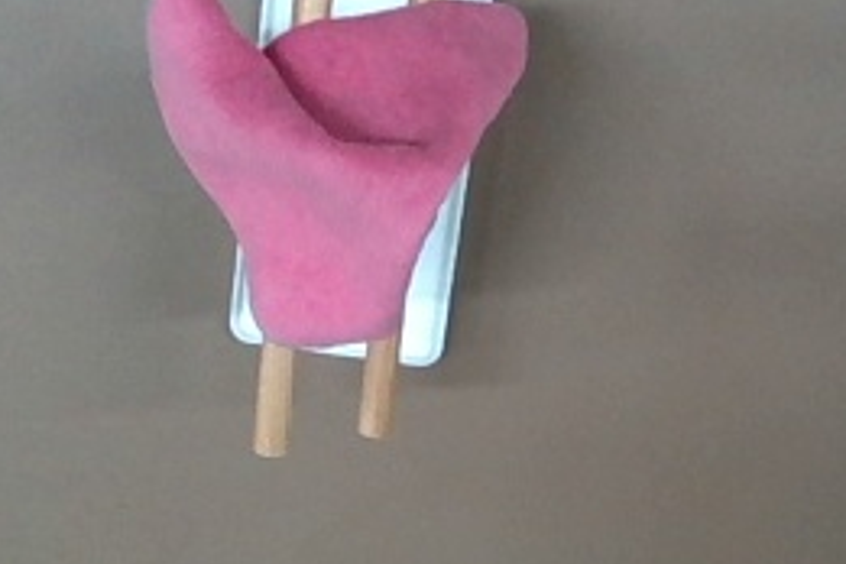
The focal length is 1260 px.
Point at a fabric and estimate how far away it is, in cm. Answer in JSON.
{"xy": [329, 137], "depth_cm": 42.6}
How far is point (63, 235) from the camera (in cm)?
61.7
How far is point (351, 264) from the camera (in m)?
0.455
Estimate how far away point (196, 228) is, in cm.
61.8
